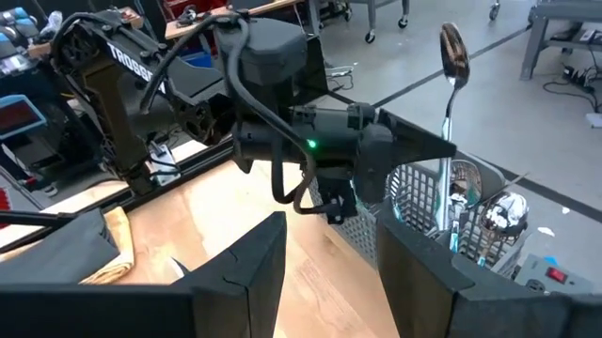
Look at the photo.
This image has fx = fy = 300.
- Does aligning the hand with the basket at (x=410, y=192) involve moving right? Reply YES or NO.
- YES
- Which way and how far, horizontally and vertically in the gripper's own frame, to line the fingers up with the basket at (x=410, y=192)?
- The gripper should go 14.0 cm to the right and 12.2 cm down.
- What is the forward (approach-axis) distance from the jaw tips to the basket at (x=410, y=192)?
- I'd say 29.3 cm.
